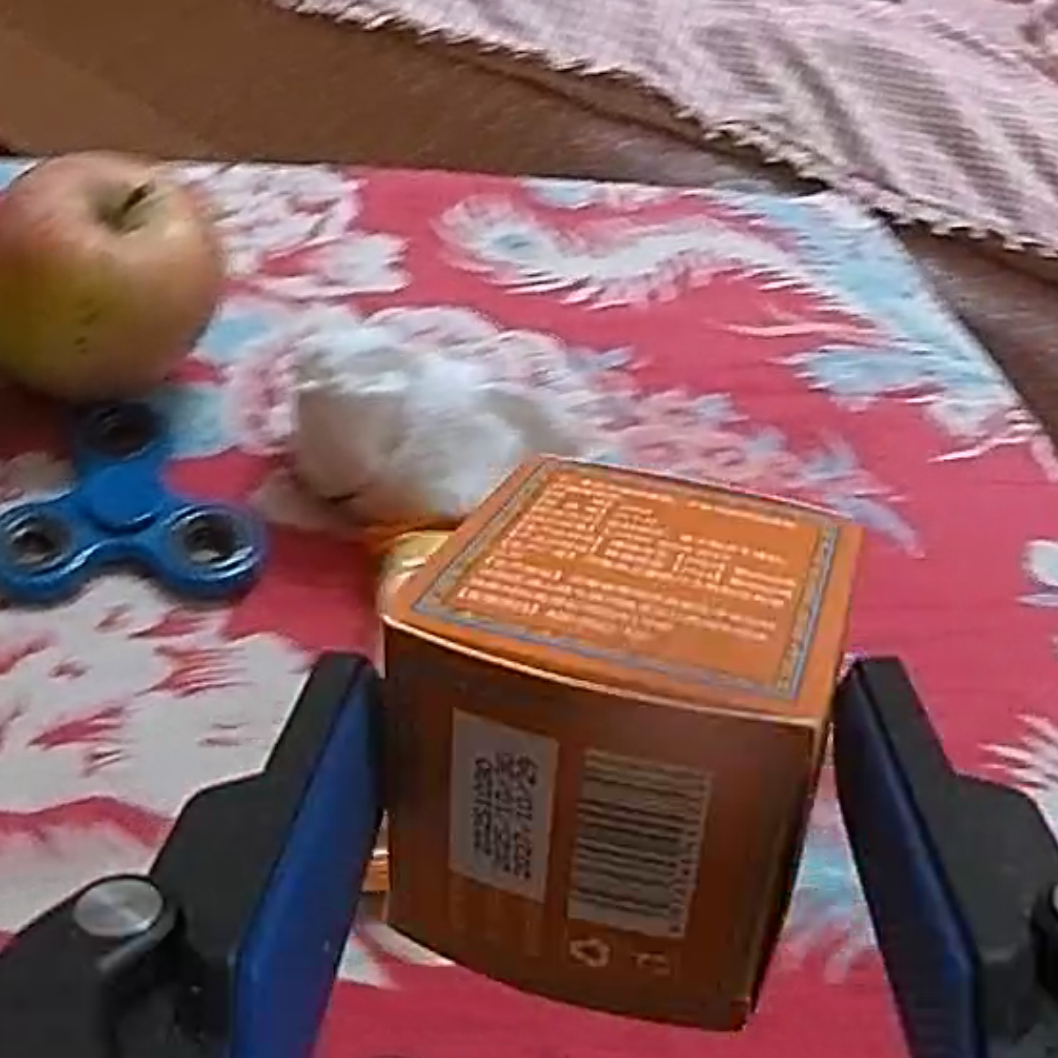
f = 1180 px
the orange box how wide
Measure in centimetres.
I'd put it at 4.2 cm.
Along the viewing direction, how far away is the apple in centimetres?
Maybe 27.7 cm.
